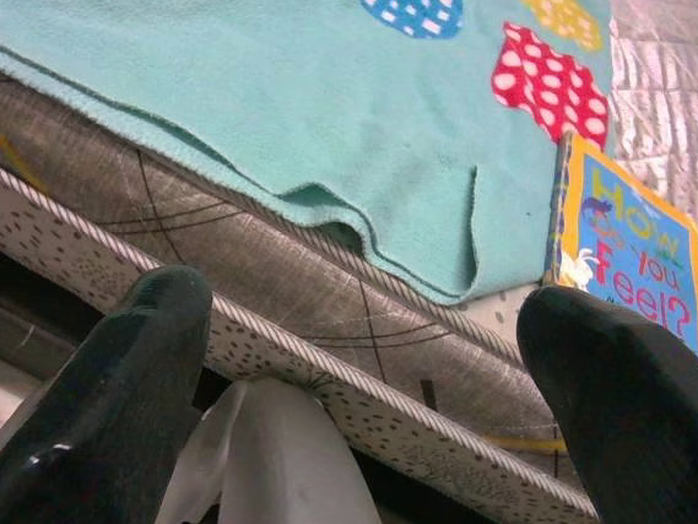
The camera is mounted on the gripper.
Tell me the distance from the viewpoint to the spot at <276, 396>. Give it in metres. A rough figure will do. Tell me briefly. Close to 0.31 meters.
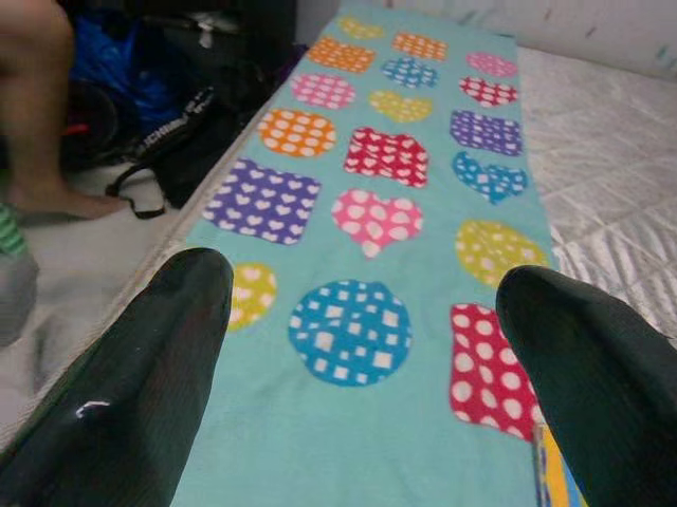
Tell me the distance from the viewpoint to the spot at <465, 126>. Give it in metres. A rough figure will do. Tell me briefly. Close to 0.82 meters.
